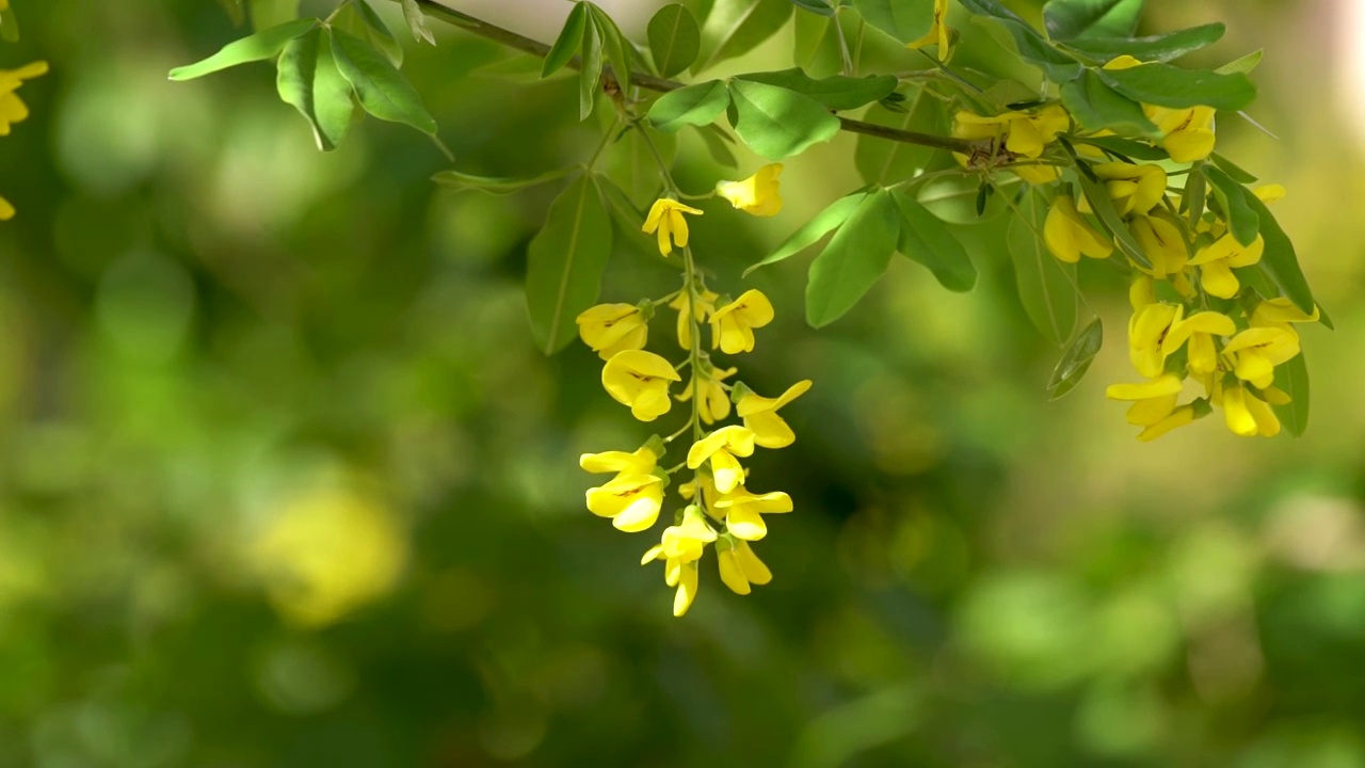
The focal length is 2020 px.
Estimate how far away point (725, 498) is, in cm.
52.6
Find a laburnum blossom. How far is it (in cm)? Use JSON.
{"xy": [683, 555], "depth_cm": 51.8}
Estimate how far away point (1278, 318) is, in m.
0.526
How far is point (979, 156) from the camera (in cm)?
52.7
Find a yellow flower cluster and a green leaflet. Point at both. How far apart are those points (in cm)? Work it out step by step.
Yellow flower cluster: pixel (708, 402), depth ~ 57.3 cm
Green leaflet: pixel (566, 262), depth ~ 59.0 cm
Offset across the image ~ 5.8 cm
Depth offset = 59.0 - 57.3 = 1.7 cm
Straight-line distance = sqrt(offset across the image**2 + depth offset**2) = sqrt(5.8**2 + 1.7**2) = 6.0 cm
